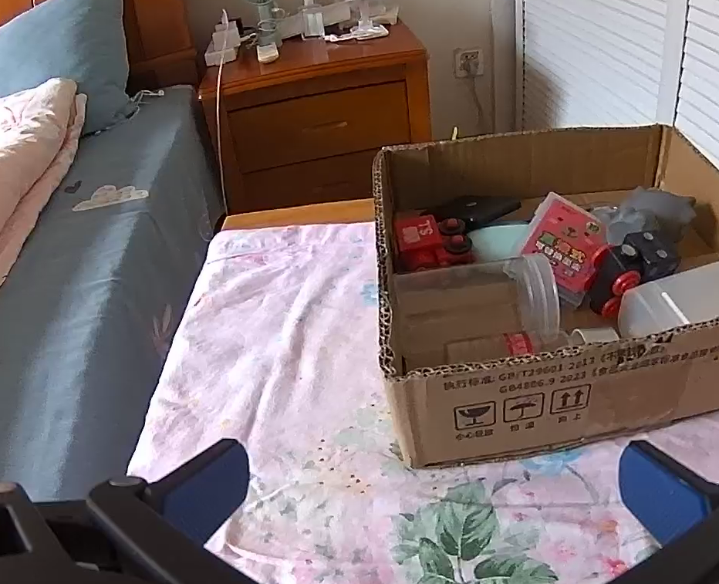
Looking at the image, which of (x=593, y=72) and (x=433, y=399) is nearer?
(x=433, y=399)

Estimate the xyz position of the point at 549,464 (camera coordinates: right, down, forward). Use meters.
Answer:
(0.100, 0.093, 0.286)

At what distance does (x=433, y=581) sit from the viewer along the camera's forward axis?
9.85 inches

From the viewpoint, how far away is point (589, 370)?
25.2cm

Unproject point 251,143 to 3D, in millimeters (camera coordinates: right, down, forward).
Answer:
(-233, -312, 1172)

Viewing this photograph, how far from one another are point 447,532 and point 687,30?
0.773 meters

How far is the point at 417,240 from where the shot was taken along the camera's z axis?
1.265 ft

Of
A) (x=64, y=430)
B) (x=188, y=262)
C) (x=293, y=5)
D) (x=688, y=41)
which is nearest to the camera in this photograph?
(x=64, y=430)

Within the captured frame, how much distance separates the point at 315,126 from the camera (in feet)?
3.848

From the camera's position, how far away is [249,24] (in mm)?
1282

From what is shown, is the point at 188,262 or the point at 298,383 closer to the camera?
the point at 298,383

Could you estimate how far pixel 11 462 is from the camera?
452 millimetres

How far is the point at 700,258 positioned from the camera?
14.15 inches

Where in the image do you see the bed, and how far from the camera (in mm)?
(116, 222), 770 mm

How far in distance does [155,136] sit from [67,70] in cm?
27.2

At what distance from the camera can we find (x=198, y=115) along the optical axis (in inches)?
45.82

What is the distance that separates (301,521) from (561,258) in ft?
0.741

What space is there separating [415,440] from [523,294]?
0.327ft
